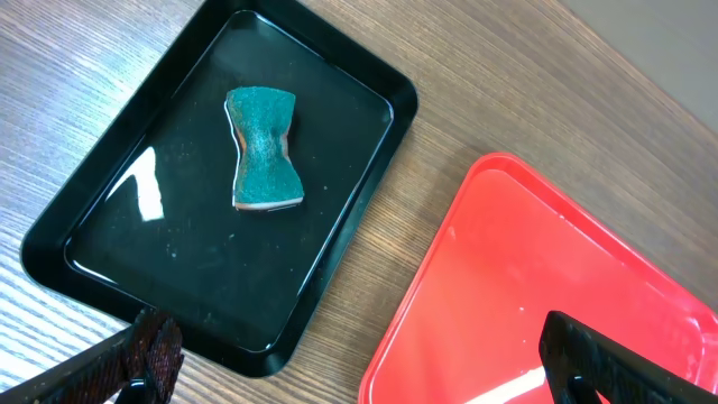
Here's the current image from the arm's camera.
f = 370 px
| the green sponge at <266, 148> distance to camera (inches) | 11.0 |
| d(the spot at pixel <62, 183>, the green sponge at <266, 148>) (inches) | 5.9 |
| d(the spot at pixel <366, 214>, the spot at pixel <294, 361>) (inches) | 5.5 |
